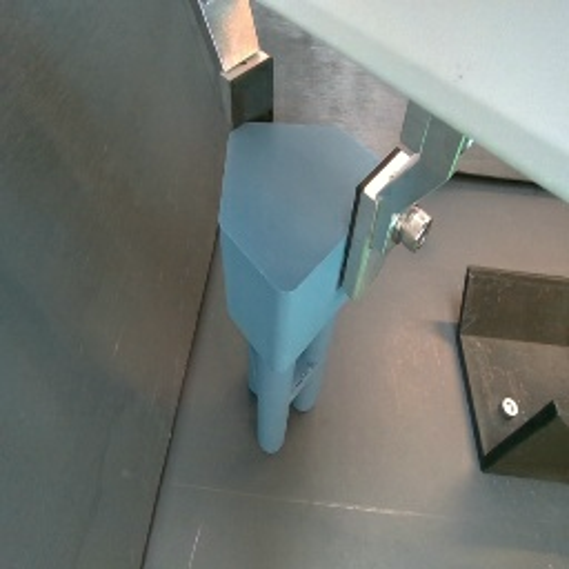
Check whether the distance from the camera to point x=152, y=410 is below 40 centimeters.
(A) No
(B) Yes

B

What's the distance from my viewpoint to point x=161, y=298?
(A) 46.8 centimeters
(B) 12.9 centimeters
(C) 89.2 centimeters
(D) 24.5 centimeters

D

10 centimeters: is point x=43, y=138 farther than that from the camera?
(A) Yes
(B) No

A

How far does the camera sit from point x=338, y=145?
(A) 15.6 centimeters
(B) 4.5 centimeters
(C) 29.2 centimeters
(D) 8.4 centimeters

A

